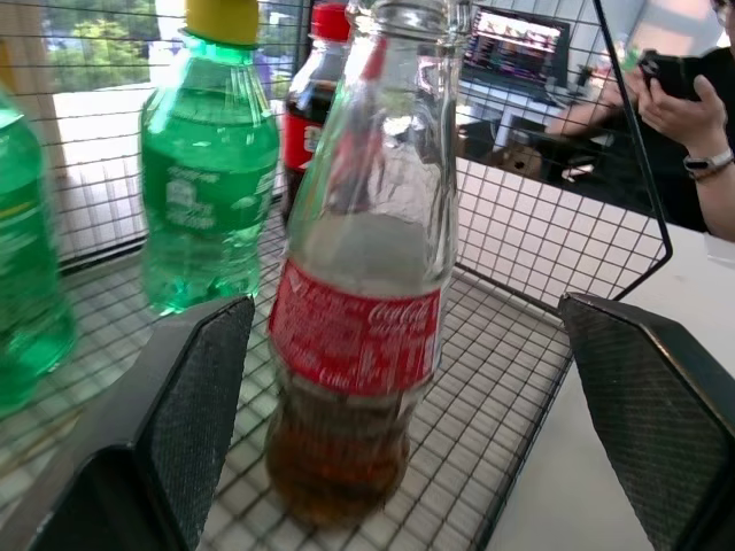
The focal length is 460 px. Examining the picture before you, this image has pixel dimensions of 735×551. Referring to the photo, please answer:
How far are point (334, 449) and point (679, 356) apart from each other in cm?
10.7

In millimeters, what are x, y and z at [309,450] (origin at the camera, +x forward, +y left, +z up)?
(151, 19, -58)

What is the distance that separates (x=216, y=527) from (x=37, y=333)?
0.099 metres

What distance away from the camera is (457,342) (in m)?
0.273

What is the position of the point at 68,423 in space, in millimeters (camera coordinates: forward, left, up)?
(182, 121, -60)

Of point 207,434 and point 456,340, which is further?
point 456,340

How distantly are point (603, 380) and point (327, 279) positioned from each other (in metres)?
0.065

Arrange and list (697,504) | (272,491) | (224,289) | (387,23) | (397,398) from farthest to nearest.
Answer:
(224,289), (272,491), (397,398), (387,23), (697,504)

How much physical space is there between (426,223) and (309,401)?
0.063m

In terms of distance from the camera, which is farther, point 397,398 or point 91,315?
point 91,315

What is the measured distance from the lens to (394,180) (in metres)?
0.112

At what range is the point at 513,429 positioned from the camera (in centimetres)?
22.1

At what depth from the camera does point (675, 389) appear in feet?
0.211

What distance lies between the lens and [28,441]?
0.174 metres

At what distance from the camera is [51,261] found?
0.541ft

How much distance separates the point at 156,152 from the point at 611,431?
0.606 feet

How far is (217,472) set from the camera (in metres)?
0.078

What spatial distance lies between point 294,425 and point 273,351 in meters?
0.028

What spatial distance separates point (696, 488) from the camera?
6.0 cm

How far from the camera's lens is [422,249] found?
117 millimetres

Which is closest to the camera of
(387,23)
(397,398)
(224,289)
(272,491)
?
(387,23)

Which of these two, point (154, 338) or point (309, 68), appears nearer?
point (154, 338)

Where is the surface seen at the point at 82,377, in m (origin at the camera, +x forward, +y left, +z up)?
(0.202, 0.128, -0.045)
